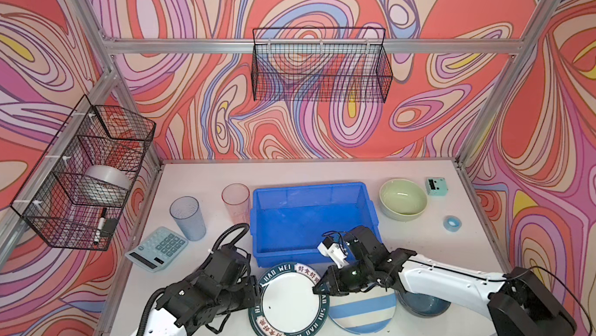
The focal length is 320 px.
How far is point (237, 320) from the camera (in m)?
0.850
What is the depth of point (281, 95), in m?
1.084
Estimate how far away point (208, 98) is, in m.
1.077
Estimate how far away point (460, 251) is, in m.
1.005
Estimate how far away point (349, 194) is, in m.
1.073
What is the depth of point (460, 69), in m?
1.024
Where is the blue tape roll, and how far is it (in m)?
(449, 227), 1.043 m
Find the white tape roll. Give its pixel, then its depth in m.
(100, 184), 0.708 m
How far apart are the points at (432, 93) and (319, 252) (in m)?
0.687
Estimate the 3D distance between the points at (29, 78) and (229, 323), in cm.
72.2
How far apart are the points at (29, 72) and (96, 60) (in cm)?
26.8
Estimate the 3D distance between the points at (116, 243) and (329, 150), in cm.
80.7
